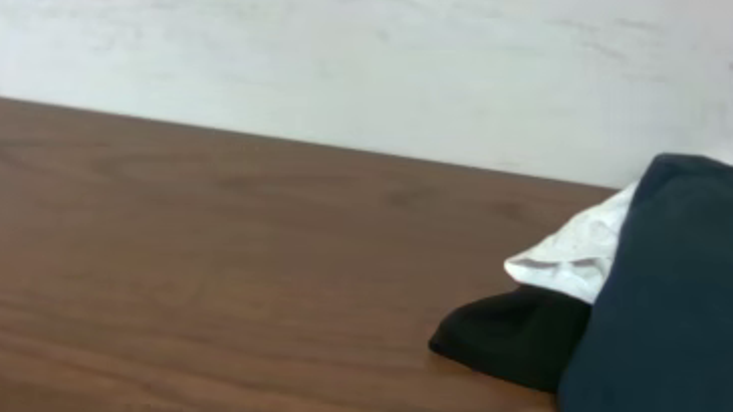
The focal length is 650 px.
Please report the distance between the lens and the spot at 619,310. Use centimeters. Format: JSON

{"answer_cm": 38.0}

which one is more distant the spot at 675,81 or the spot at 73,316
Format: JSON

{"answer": "spot at 675,81"}

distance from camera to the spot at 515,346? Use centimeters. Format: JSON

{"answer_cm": 37.0}

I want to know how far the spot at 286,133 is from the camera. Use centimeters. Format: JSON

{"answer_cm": 61.2}

